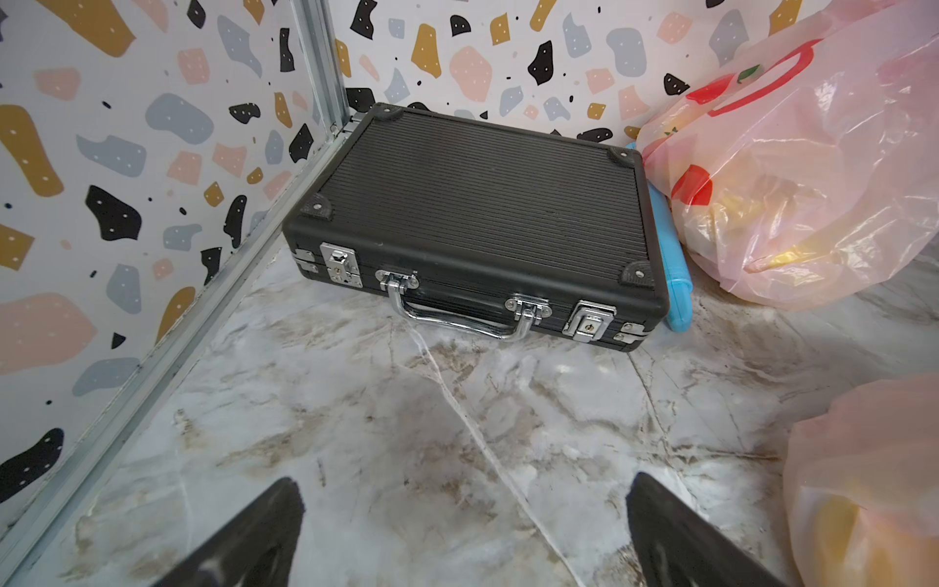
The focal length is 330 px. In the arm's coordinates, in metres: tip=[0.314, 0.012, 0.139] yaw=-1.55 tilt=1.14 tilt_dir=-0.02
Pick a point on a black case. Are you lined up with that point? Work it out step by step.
Black case: at (473, 202)
Spot straight below the gripper: (447, 537)
Offset right in the picture ≈ 0.013 m
Offset up in the picture ≈ 0.210 m
Picture right, in the arm's axes = (cos(yaw), sin(yaw)) = (cos(-1.55), sin(-1.55)) = (0.021, -1.000)
Picture up, in the arm's axes = (-sin(yaw), cos(yaw)) = (1.000, 0.021)
Move = offset right × picture right + offset up × picture up = 0.013 × (0.021, -1.000) + 0.210 × (1.000, 0.021) = (0.210, -0.009) m
Target = tip + move = (0.314, 0.012) + (0.210, -0.009) = (0.524, 0.003) m
Distance to move = √(0.210² + (-0.009)²) = 0.210 m
Lined up (within 0.02 m)? 0.210 ≥ 0.02, so no
